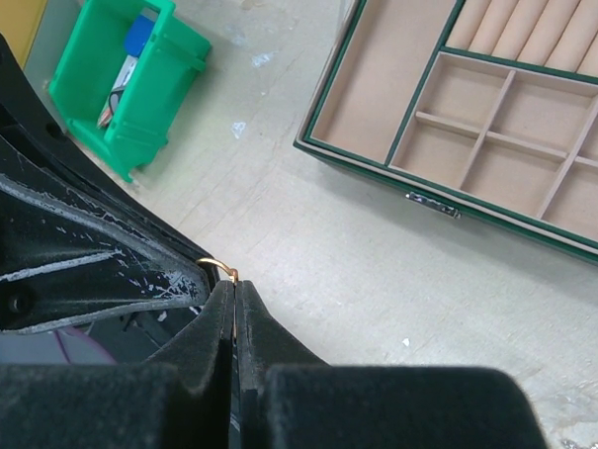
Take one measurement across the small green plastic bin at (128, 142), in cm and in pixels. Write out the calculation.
True span: about 13.1 cm
Edges: (66, 48), (179, 106)
Span in the image = sqrt((179 - 66)^2 + (106 - 48)^2) = 127 px
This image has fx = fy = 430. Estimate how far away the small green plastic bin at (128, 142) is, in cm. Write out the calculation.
Distance from the camera = focal length * true span / span in the image = 430 * 13.1 / 127 = 44.4 cm
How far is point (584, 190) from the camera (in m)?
0.255
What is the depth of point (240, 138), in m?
0.431
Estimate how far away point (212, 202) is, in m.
0.447
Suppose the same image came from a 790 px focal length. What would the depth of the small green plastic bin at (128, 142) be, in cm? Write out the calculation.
Distance from the camera = focal length * true span / span in the image = 790 * 13.1 / 127 = 81.5 cm
